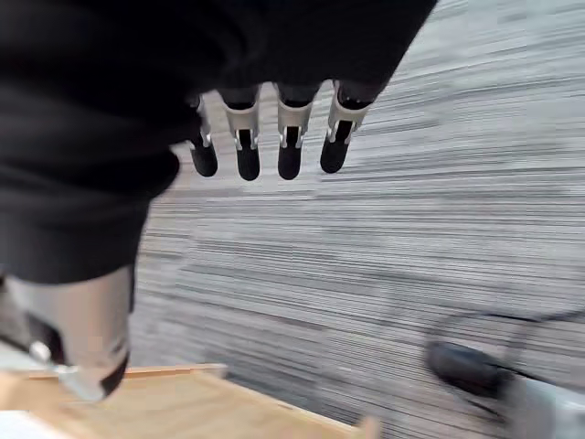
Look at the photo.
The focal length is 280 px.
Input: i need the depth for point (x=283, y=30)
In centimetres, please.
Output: Maybe 6.8 cm.
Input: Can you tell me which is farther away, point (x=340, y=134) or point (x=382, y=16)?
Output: Point (x=340, y=134) lies farther out.
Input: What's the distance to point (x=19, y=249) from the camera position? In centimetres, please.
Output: Estimated at 6.4 cm.
